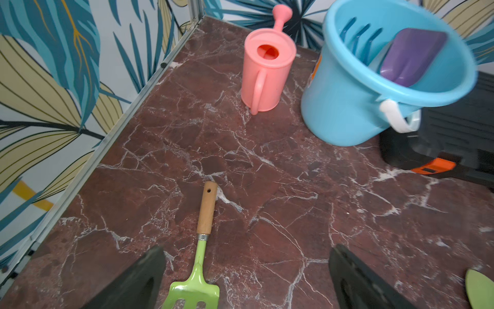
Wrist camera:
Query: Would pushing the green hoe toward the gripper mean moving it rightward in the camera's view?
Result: Yes.
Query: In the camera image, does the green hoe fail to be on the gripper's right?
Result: Yes.
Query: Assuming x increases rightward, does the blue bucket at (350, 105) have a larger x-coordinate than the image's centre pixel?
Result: Yes.
